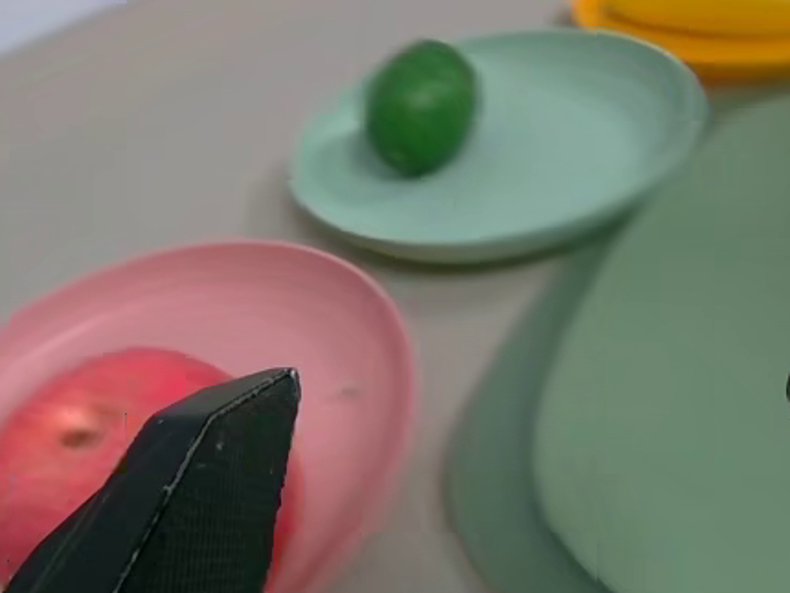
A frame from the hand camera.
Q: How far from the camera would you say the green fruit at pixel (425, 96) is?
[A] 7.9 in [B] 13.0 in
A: [B] 13.0 in
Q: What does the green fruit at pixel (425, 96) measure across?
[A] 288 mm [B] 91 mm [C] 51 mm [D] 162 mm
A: [C] 51 mm
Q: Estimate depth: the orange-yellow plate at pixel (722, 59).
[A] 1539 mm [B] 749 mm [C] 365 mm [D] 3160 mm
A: [C] 365 mm
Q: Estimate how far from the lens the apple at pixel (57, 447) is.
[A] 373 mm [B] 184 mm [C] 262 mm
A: [B] 184 mm
